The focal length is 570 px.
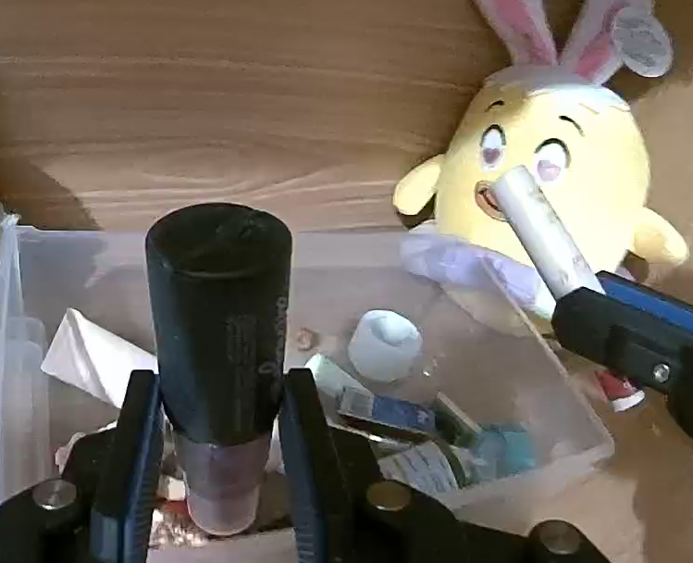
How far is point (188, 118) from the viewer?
32.5 centimetres

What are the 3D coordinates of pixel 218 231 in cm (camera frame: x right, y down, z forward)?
(-2.2, -0.9, 9.6)

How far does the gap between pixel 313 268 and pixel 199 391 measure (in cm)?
21.1

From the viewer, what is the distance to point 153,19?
0.275 metres

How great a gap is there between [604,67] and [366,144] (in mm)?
185

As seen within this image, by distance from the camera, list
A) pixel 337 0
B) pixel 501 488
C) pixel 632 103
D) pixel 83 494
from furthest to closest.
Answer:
pixel 632 103 → pixel 337 0 → pixel 501 488 → pixel 83 494

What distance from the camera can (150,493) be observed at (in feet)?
0.283

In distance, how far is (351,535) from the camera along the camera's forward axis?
7.8 centimetres

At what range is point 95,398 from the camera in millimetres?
254

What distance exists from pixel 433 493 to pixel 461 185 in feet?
0.722

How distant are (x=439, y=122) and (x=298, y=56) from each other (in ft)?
0.450

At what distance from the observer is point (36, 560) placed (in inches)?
2.34

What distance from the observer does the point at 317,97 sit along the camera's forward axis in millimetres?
361

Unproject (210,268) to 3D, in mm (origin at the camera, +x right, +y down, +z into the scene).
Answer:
(-21, -2, 88)

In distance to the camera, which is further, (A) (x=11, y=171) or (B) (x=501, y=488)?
(A) (x=11, y=171)

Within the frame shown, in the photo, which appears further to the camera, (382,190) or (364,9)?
(382,190)

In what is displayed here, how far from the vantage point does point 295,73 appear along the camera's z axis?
13.44 inches

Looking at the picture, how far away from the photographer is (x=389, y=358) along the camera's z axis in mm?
321

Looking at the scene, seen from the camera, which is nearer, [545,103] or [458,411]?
[458,411]

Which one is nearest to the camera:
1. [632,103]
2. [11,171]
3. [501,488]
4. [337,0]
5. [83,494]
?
[83,494]

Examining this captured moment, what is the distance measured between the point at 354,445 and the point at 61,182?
0.285 metres

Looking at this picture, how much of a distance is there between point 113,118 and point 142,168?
0.041 m

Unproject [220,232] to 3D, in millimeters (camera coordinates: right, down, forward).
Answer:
(-21, -8, 95)
